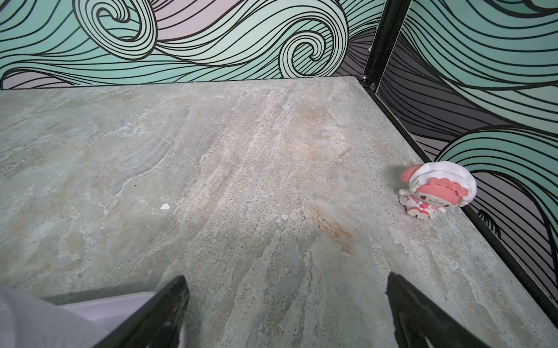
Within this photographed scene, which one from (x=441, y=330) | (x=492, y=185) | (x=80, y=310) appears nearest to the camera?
(x=441, y=330)

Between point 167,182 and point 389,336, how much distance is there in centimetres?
24.5

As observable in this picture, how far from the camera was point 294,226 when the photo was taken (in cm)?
19.7

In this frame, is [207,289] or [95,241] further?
[95,241]

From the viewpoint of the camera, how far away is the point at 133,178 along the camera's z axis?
0.757 feet

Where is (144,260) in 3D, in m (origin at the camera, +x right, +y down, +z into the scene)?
(-0.115, 0.070, 0.176)

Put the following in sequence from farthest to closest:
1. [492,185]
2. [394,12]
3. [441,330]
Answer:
1. [394,12]
2. [492,185]
3. [441,330]

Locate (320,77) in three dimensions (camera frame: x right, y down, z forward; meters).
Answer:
(0.085, -0.181, 0.397)

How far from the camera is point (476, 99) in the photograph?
254 millimetres

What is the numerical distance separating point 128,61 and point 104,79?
0.06 meters

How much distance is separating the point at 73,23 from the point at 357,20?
48.9 cm

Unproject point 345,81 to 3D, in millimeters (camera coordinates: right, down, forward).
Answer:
(133, -171, 389)

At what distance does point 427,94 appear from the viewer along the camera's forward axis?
0.32 m

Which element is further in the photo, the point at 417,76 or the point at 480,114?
the point at 417,76

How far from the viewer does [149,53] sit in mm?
373

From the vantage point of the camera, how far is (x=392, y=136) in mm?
287

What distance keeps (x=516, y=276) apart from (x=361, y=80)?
38.7cm

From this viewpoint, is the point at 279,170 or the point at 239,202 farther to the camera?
the point at 279,170

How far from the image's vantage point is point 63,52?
355 millimetres

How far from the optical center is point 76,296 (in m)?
0.16

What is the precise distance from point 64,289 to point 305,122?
297 millimetres

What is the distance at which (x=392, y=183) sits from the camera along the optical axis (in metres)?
0.23

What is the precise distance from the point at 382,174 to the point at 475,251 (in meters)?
0.11
